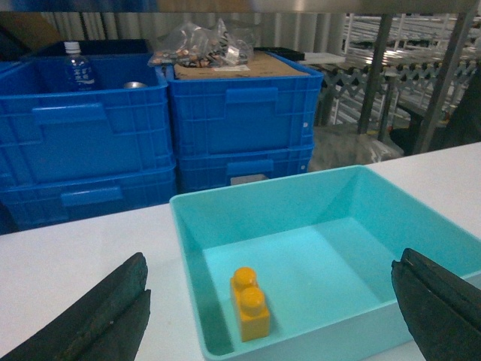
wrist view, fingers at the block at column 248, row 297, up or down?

down

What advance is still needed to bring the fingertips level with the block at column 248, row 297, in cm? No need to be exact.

14

